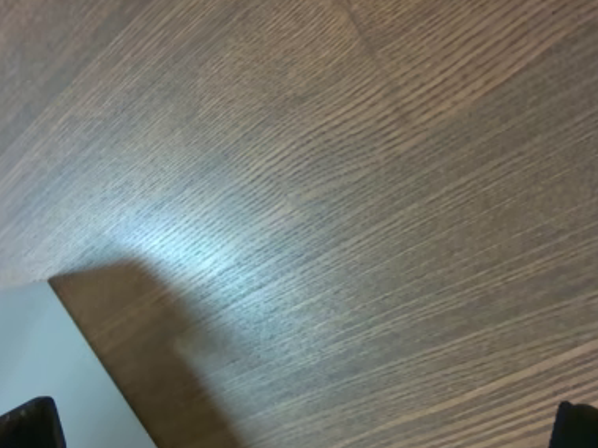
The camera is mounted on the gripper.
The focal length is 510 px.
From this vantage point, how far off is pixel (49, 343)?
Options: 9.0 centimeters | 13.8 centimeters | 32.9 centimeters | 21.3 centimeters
32.9 centimeters
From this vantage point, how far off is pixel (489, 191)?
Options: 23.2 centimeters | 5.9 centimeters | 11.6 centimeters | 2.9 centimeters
23.2 centimeters
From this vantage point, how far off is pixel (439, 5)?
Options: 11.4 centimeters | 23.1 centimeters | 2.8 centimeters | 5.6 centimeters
23.1 centimeters
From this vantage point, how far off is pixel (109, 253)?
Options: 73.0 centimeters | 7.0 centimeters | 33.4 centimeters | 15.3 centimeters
33.4 centimeters
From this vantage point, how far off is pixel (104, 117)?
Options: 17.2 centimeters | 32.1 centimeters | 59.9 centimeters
32.1 centimeters
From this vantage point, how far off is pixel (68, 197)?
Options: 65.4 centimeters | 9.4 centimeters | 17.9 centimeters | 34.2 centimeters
34.2 centimeters
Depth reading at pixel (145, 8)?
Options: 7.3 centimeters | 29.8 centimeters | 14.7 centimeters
29.8 centimeters
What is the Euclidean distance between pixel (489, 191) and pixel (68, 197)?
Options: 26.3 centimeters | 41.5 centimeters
26.3 centimeters
